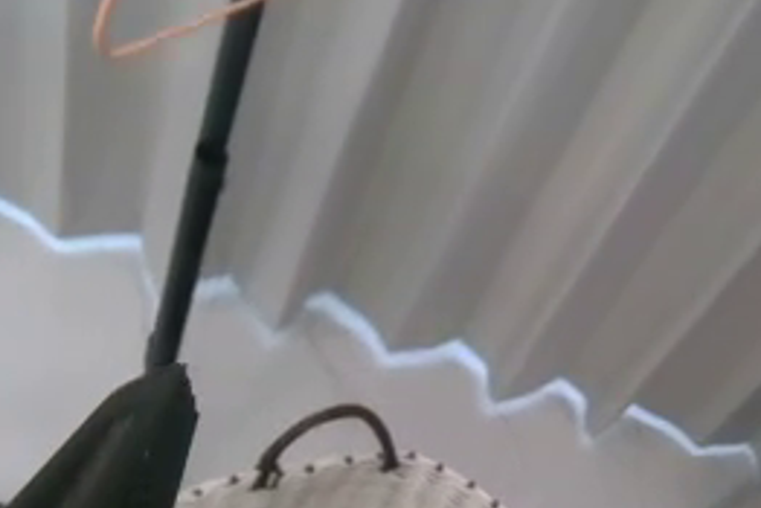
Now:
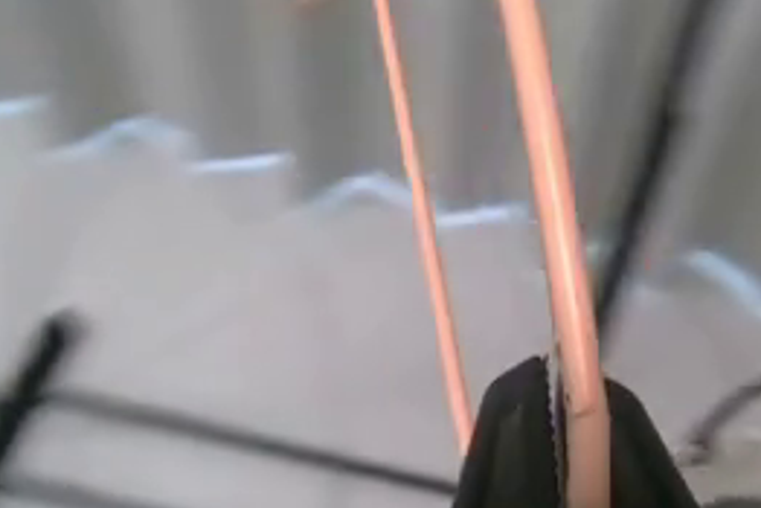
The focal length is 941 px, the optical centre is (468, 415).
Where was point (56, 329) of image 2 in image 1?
out of view
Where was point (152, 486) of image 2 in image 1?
out of view
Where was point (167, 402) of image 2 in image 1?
out of view
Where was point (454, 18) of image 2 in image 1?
[66, 36]
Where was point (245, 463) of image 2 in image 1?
out of view
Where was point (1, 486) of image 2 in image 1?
out of view
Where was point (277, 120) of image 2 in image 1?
out of view
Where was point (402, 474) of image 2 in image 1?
out of view
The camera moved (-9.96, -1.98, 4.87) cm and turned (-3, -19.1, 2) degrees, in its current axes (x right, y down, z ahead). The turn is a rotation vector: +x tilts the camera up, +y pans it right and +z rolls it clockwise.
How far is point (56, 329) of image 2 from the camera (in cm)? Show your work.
Match in image 1: out of view, so can't triangulate
Estimated depth ~ 132.9 cm
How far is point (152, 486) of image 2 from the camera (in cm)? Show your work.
Match in image 1: out of view, so can't triangulate
Estimated depth ~ 124.8 cm
